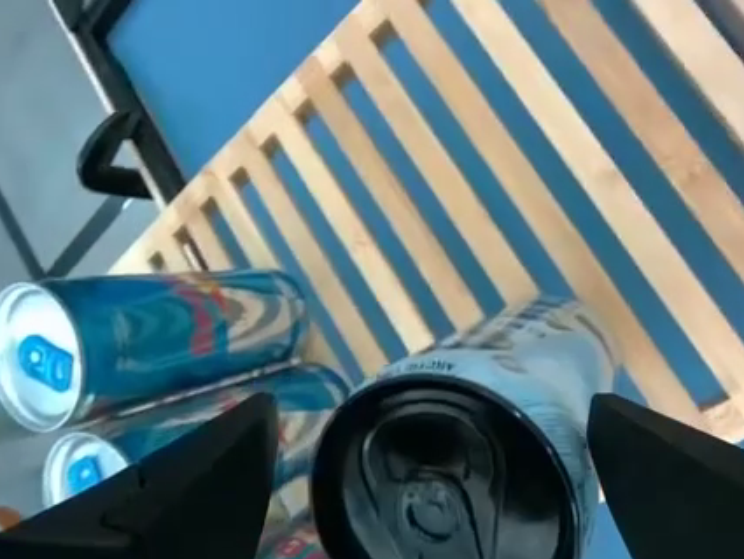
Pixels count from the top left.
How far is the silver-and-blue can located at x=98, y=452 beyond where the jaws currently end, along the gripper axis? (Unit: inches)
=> 2.4 in.
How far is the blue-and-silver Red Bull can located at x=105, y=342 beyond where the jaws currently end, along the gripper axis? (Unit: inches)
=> 3.2 in.
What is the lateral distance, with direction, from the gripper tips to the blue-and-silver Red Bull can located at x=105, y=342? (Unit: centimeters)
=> Left: 10.5 cm.
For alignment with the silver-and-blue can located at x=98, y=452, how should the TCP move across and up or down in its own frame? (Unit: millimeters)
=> Left: 102 mm / down: 48 mm.
